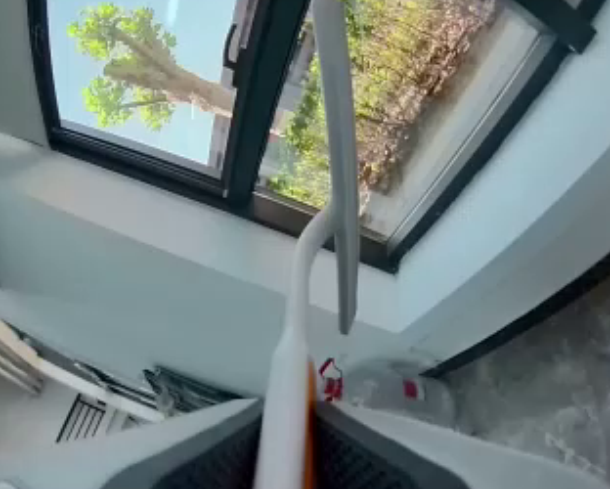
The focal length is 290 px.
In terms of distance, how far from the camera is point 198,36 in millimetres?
686

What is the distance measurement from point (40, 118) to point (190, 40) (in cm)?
60.5

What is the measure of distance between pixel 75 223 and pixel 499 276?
47.68 inches

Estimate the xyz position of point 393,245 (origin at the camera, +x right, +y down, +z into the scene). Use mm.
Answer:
(321, 3, 1042)

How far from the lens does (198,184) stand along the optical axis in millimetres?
934

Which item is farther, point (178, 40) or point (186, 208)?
point (186, 208)

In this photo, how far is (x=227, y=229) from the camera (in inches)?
35.87

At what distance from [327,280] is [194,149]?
629mm

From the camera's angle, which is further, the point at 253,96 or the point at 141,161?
the point at 141,161

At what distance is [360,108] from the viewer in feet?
2.650

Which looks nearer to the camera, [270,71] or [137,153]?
[270,71]

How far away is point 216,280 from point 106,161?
0.598m

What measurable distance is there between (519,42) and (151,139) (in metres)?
1.155

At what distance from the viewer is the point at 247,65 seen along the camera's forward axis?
668 millimetres

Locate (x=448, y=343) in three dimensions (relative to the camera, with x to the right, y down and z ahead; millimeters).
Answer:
(475, 322, 889)

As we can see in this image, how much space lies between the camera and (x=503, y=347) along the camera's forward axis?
0.844 m

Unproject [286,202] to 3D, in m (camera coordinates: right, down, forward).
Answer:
(-0.066, -0.151, 1.050)

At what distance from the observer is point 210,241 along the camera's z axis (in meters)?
0.862

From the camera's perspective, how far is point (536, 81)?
1.811 ft

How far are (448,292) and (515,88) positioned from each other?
54.4cm

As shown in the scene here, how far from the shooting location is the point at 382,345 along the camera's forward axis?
944 millimetres
